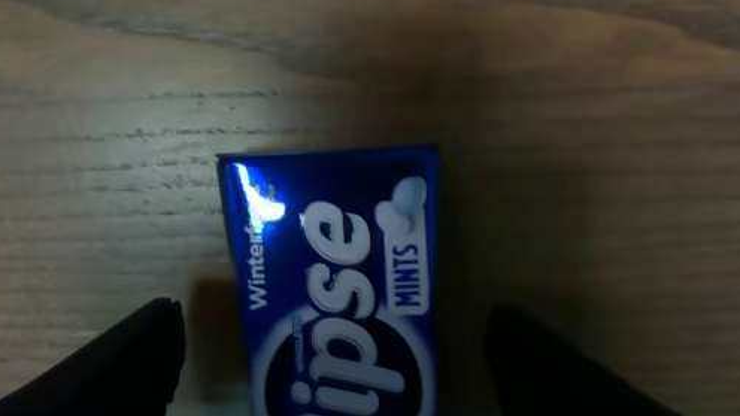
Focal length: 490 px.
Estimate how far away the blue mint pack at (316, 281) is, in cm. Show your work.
Physical span ≈ 3.3 cm
Edges: (237, 281), (434, 281)
Apparent span = 434 - 237 = 197 px
Distance = focal length * physical span / apparent span = 490 * 3.3 / 197 = 8.2 cm
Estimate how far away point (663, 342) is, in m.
0.104
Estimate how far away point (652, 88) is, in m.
0.103
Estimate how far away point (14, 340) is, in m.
0.104
